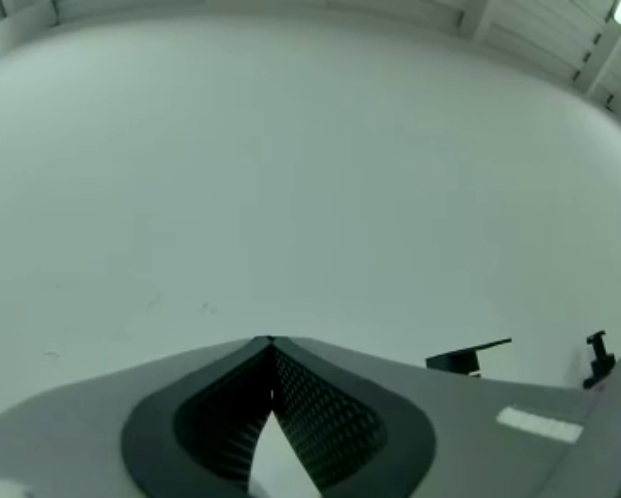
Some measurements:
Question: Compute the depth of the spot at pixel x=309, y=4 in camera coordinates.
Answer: About 124.4 centimetres from the camera.

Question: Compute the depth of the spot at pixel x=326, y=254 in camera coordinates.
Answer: About 36.2 centimetres from the camera.

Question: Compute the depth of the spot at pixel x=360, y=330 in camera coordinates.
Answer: About 32.1 centimetres from the camera.

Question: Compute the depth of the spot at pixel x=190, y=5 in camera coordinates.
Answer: About 102.0 centimetres from the camera.

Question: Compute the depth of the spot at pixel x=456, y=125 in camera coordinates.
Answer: About 61.2 centimetres from the camera.

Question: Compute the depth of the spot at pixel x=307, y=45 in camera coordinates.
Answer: About 77.8 centimetres from the camera.

